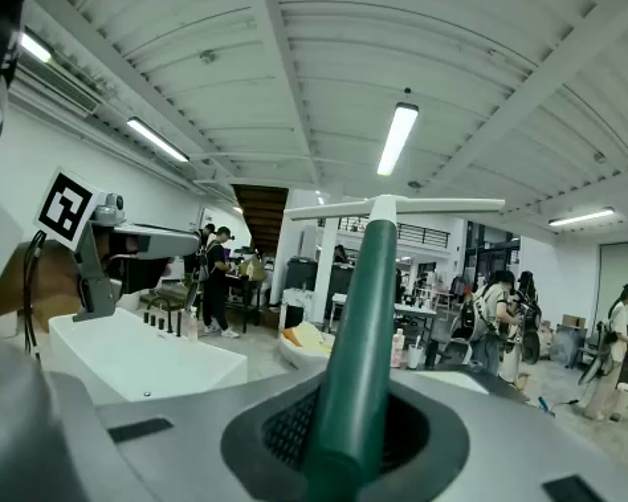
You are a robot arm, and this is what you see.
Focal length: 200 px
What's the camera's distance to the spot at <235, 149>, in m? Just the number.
3.13
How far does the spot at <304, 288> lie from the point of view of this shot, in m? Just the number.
3.43
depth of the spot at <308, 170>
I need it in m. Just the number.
3.52
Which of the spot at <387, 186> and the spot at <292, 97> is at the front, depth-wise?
spot at <292, 97>
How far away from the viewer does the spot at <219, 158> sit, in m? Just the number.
3.31
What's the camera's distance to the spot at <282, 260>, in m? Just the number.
3.94
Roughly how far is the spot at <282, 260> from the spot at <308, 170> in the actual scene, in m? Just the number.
1.75
